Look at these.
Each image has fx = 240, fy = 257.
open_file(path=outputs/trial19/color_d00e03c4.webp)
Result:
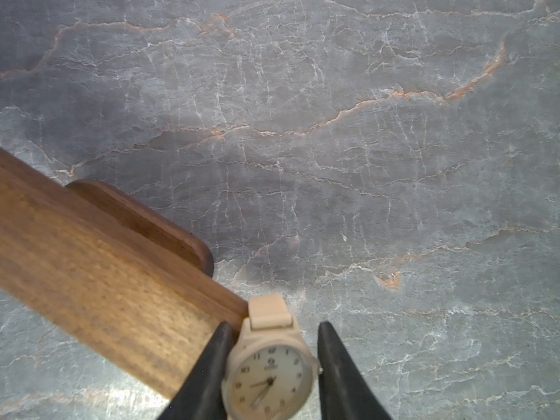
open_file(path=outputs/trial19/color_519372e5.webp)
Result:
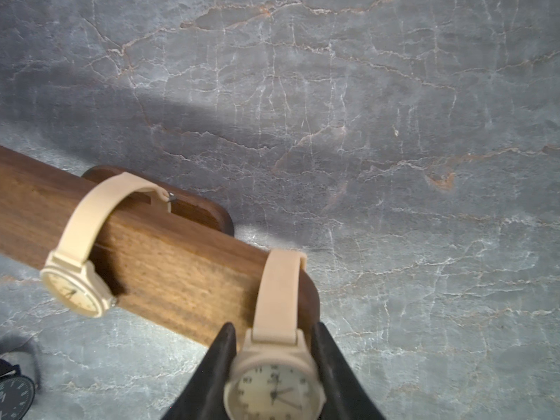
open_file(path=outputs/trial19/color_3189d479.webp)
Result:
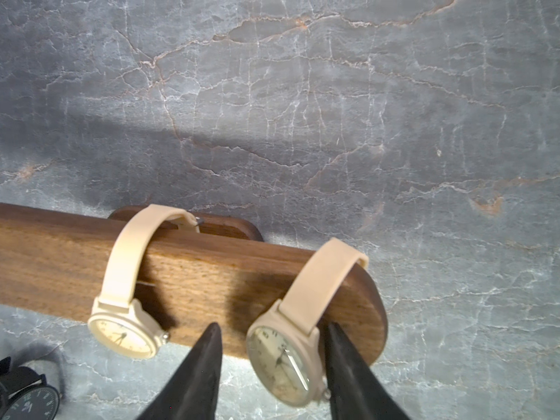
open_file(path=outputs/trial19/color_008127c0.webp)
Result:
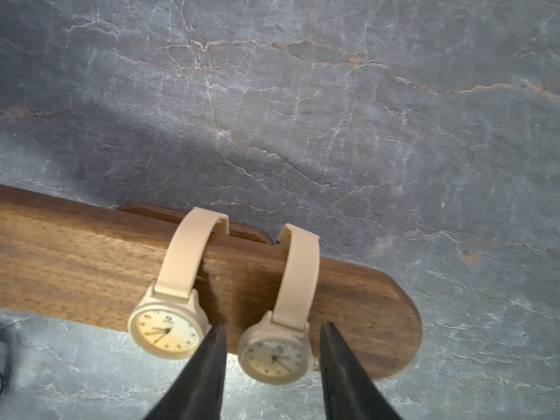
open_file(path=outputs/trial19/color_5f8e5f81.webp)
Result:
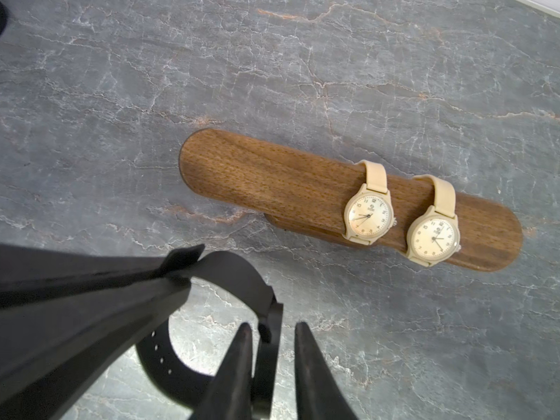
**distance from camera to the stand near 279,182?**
17.1 centimetres.

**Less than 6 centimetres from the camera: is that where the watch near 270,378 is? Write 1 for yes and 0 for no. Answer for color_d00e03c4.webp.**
0

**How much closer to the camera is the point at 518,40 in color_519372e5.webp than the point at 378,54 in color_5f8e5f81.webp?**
13.8 centimetres.

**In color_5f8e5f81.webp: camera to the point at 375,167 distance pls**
17.4 centimetres.

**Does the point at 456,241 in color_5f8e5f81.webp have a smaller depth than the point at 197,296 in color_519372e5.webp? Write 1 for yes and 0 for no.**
0

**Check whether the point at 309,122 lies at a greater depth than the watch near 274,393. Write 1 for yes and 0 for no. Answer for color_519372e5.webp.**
1

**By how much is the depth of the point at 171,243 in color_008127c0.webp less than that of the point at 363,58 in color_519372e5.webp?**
7.9 centimetres.

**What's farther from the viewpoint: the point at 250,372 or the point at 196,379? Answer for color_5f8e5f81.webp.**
The point at 196,379.

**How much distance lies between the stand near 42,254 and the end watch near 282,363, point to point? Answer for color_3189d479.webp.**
11.9 centimetres.

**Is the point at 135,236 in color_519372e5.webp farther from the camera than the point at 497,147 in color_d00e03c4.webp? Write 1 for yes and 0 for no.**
0

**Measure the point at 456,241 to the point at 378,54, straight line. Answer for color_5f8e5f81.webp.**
25.1 centimetres.

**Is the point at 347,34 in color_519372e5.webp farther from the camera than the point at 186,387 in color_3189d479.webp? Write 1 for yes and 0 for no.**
1

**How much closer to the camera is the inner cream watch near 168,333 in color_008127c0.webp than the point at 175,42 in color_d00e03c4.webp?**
10.3 centimetres.

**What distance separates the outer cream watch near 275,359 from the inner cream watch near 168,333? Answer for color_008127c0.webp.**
4.6 centimetres.

